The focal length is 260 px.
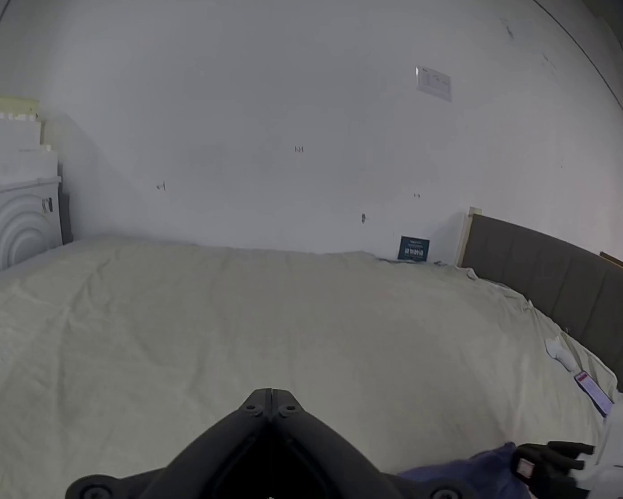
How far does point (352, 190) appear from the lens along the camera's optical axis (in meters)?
1.18

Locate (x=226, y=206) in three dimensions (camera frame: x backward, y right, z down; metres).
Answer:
(-1.122, -0.383, -0.204)

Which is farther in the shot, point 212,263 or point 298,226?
point 298,226

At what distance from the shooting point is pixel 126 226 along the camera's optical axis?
1.07 m

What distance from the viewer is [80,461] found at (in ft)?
0.41

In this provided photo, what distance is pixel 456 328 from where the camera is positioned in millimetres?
577

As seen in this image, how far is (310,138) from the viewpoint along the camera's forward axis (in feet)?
3.61

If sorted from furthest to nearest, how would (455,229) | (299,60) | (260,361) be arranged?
(455,229) → (299,60) → (260,361)

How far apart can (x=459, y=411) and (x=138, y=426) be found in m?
0.47

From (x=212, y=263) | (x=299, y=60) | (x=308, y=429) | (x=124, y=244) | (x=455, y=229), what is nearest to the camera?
(x=308, y=429)

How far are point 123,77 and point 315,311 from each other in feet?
4.74

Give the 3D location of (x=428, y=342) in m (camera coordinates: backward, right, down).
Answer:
(-0.508, 0.265, 0.195)

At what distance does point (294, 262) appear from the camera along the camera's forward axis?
938 millimetres

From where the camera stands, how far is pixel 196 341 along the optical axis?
397 mm

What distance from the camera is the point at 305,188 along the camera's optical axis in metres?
1.15

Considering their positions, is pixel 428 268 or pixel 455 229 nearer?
pixel 428 268

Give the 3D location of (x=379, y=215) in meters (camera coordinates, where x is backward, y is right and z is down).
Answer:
(-1.226, 0.335, -0.169)

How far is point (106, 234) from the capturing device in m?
1.04

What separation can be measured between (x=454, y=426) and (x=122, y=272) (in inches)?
34.96

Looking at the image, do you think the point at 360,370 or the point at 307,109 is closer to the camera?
the point at 360,370

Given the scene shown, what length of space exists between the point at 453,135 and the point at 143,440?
1603 millimetres

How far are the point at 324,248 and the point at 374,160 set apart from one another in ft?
1.61

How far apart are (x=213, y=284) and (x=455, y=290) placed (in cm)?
81.8
